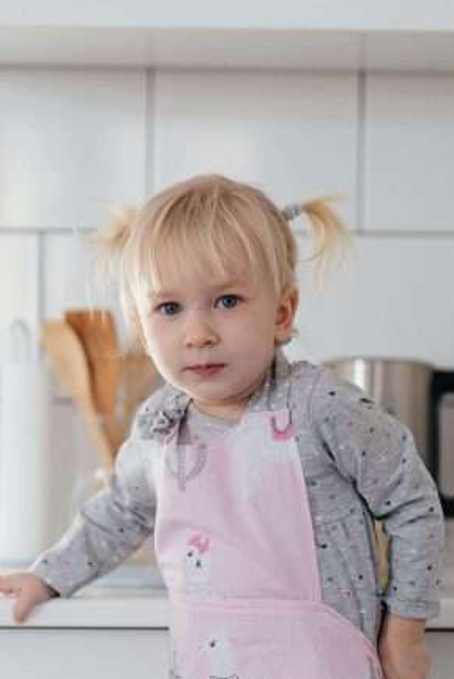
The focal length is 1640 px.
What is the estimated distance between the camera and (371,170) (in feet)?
6.50

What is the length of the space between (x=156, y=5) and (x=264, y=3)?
108 mm

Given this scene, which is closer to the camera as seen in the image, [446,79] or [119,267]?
[119,267]

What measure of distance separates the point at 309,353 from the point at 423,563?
24.7 inches

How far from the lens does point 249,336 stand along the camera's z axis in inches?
53.2

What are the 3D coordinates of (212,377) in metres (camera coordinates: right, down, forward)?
(-0.01, 0.03, 1.36)

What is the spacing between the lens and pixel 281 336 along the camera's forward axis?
1401mm

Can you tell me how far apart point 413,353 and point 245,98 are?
0.36 metres

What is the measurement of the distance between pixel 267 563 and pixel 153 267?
10.3 inches

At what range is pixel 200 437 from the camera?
1.40 m

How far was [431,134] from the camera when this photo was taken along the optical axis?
78.2 inches

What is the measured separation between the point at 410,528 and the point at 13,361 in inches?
23.0

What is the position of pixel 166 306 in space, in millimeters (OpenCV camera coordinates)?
(-50, -27, 1361)

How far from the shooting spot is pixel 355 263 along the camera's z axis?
1.96 meters

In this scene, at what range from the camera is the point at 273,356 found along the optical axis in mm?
1412

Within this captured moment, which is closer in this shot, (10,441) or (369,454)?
(369,454)

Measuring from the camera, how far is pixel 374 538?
1.41m

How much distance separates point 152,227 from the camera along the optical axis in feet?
4.45

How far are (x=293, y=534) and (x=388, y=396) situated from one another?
1.71 feet

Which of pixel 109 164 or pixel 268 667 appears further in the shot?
pixel 109 164

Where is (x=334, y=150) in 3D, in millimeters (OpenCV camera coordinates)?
(127, -221, 1978)
